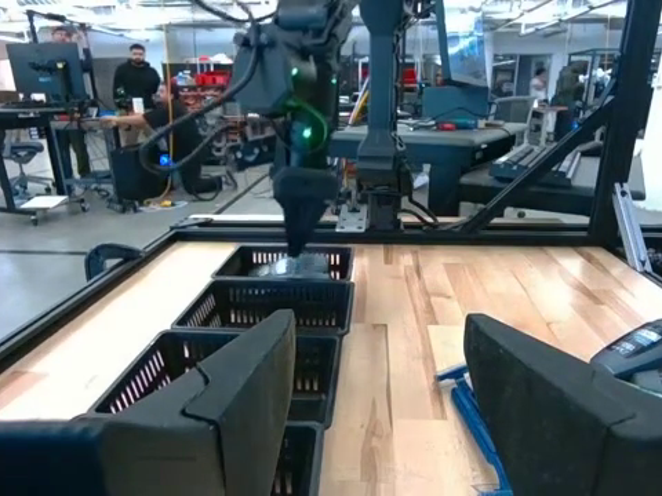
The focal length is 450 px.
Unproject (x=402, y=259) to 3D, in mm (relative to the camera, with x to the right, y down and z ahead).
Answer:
(105, 18, 661)

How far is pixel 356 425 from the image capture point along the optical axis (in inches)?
14.24

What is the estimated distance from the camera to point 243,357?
0.078m

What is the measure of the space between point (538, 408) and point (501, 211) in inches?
29.93

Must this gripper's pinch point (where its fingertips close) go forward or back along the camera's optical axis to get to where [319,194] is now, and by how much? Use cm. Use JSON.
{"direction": "forward", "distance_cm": 33.5}

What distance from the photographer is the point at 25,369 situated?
0.443 m

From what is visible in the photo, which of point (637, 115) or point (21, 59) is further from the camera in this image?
point (21, 59)

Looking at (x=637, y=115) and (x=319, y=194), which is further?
(x=637, y=115)

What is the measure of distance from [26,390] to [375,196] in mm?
556

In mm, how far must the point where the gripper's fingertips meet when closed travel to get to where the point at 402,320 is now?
412

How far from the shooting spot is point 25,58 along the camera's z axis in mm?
3021

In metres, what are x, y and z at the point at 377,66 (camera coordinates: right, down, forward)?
(0.065, -0.255, 0.628)

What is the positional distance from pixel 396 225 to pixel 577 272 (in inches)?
11.61

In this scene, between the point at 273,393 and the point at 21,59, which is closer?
the point at 273,393

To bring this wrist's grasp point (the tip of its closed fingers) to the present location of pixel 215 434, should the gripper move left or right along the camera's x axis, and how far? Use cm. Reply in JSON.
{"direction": "left", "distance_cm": 2.7}

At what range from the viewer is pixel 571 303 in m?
0.543

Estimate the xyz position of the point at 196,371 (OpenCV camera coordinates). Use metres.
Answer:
(-0.022, 0.020, 0.073)

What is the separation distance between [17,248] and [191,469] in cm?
343.3

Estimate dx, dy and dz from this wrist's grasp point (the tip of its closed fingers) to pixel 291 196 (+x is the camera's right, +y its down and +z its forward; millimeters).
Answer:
(-51, -71, 336)

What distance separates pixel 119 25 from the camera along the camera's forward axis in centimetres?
388.4

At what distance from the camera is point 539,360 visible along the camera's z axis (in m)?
0.078

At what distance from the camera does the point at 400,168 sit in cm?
71.2

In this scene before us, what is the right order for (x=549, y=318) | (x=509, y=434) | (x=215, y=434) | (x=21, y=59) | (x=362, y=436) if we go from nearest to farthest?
(x=215, y=434), (x=509, y=434), (x=362, y=436), (x=549, y=318), (x=21, y=59)

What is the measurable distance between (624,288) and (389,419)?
1.344 feet

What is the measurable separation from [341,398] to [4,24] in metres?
4.914

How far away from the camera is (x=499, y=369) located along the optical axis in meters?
0.087

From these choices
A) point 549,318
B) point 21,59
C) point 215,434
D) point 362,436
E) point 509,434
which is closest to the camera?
point 215,434
